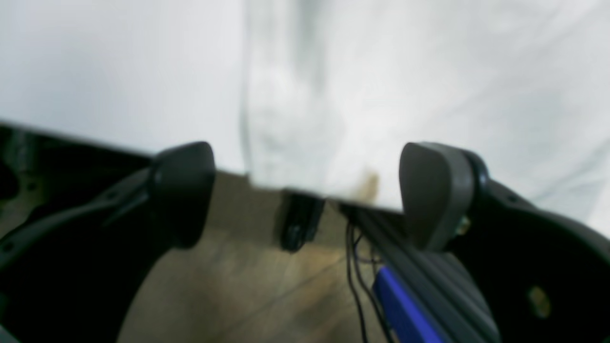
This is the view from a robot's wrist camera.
Question: From where this photo was taken, how far away is the spot at (523, 22)?
Answer: approximately 5.4 in

Question: From where this photo was taken, how far away is the spot at (337, 122)?
Answer: approximately 5.3 in

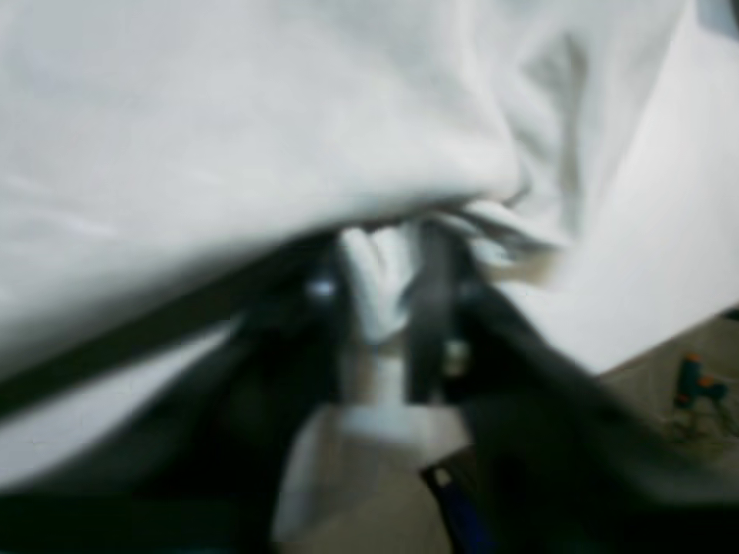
Question: From where this photo was taken, how far away is the spot at (59, 286)?
Answer: approximately 3.5 in

Question: From where this photo was taken, how far away is the spot at (98, 218)?
Answer: approximately 3.5 in

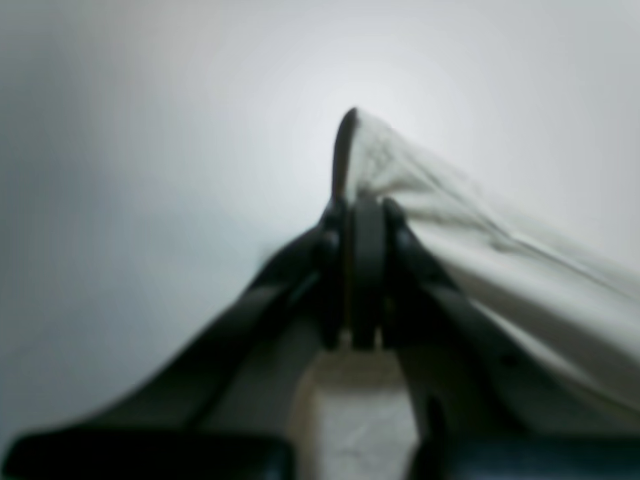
Question: From where this photo was taken, how far away is the spot at (81, 257)?
Answer: approximately 6.2 in

Question: From where this photo was taken, how far away is the spot at (550, 158)?
Answer: approximately 7.9 in

